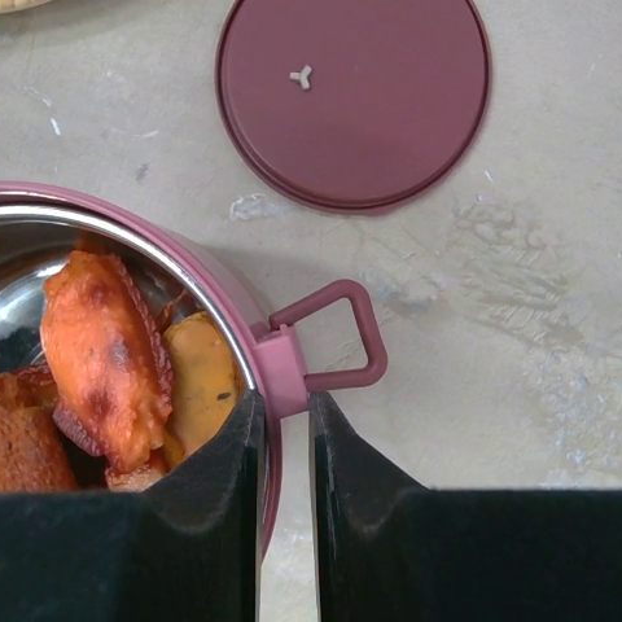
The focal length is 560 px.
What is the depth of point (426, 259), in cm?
31.0
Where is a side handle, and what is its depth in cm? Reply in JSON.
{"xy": [338, 337], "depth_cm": 31.0}
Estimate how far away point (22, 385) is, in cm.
18.1
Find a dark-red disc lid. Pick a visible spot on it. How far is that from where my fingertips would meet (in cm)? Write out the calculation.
Where the fingertips would meet: pixel (286, 454), depth ≈ 14.6 cm
Dark-red disc lid: pixel (353, 97), depth ≈ 30.4 cm
Ahead = object depth - fingertip depth = 30.4 - 14.6 = 15.8 cm
Right of the fingertips ≈ 3.4 cm
Down from the fingertips ≈ -15.4 cm
Straight-line distance = √(ahead² + right² + down²) = √(15.8² + 3.4² + (-15.4)²) = 22.3 cm
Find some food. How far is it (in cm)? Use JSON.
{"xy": [105, 363], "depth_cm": 16.9}
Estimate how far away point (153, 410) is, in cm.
16.9
